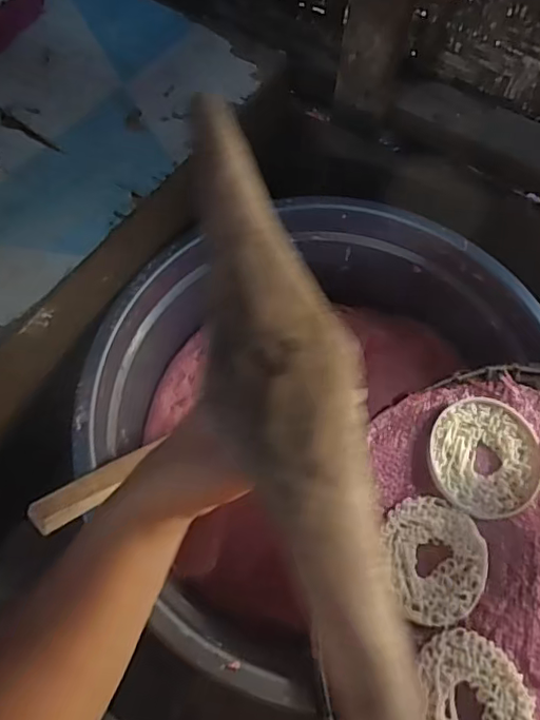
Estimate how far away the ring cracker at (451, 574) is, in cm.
41.1
